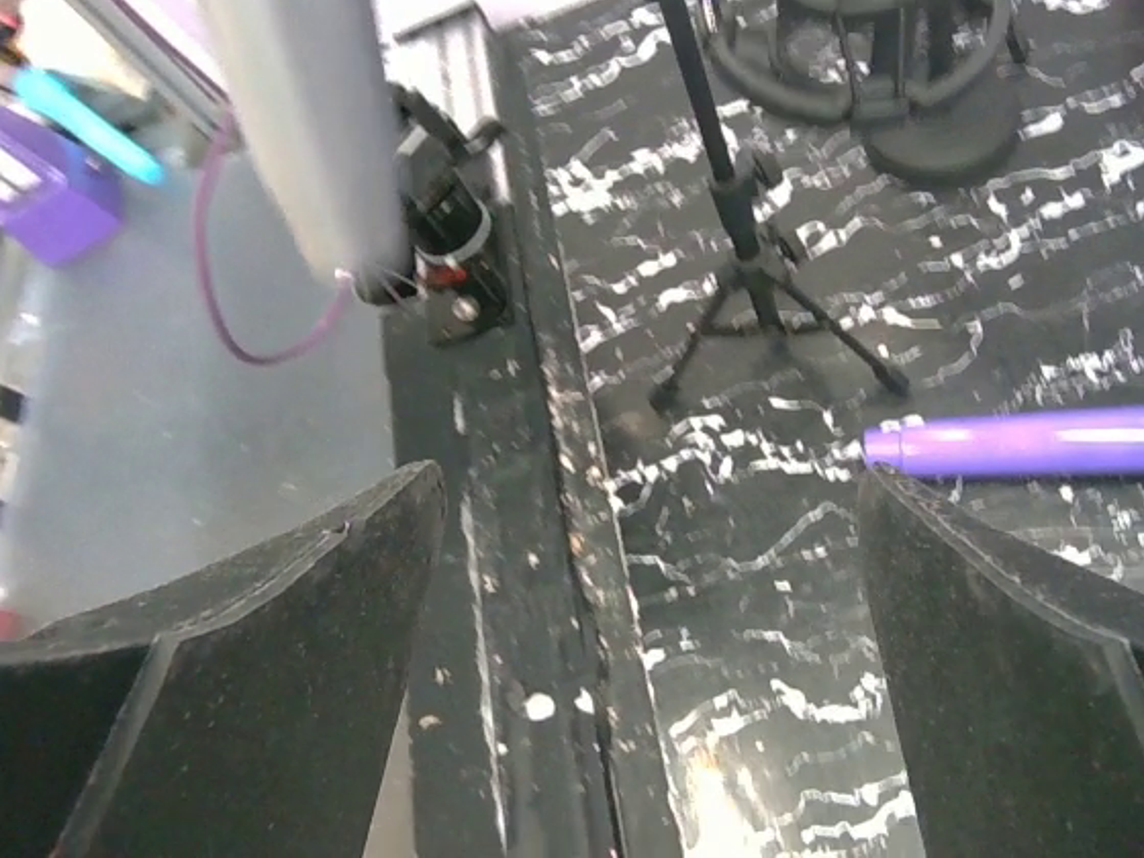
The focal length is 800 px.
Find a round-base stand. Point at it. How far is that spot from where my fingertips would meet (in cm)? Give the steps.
Where the fingertips would meet: pixel (646, 482), depth: about 14.9 cm
Round-base stand: pixel (950, 148), depth: about 55.7 cm
Ahead = object depth - fingertip depth = 55.7 - 14.9 = 40.8 cm
Right of the fingertips: about 20.8 cm
Down from the fingertips: about -17.9 cm
Total distance = sqrt(ahead^2 + right^2 + down^2) = sqrt(40.8^2 + 20.8^2 + (-17.9)^2) = 49.2 cm
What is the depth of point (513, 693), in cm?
48.0
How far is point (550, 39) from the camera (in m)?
0.769
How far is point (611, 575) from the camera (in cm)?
50.1
